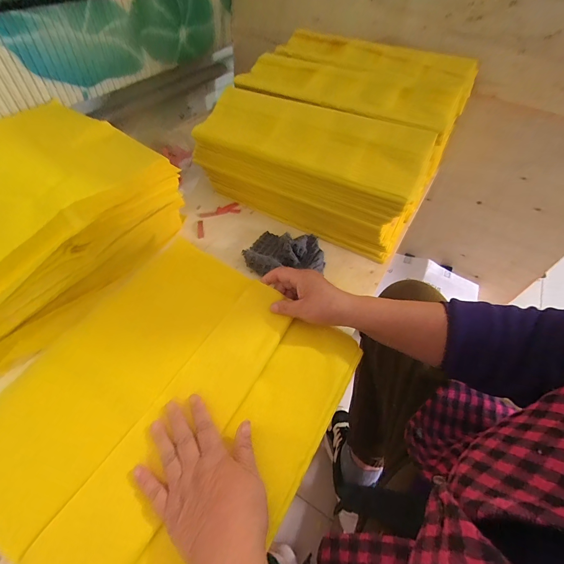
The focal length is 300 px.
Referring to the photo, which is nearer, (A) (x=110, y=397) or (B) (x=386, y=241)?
(A) (x=110, y=397)

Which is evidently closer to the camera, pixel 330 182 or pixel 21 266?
pixel 21 266

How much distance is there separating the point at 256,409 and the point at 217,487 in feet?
0.304

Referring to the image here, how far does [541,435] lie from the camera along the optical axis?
0.675 feet

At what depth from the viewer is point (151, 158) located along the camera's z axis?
44.5cm

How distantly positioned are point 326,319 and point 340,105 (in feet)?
1.120

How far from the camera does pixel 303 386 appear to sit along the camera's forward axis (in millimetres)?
364

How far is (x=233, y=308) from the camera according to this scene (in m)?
0.410

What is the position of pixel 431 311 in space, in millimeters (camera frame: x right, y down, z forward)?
(177, 35, 354)

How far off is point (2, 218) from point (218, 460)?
0.359 m

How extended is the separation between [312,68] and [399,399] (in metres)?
0.605

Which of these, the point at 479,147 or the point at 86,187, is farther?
the point at 479,147

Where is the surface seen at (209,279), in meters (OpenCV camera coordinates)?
(-0.105, -0.003, 0.434)

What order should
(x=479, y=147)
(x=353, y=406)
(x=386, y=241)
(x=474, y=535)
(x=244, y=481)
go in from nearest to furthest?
(x=474, y=535)
(x=244, y=481)
(x=386, y=241)
(x=353, y=406)
(x=479, y=147)

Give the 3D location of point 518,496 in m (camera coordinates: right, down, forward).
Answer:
(0.141, 0.128, 0.178)

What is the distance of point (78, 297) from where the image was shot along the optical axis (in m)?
0.442

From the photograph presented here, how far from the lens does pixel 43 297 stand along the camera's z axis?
1.241ft

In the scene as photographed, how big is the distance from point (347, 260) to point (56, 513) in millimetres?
479

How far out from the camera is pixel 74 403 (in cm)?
33.3

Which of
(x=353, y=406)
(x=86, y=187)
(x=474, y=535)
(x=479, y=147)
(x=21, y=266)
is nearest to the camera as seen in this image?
(x=474, y=535)

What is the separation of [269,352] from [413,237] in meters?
0.725

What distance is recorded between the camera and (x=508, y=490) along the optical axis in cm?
18.6

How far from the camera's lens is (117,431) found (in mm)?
321
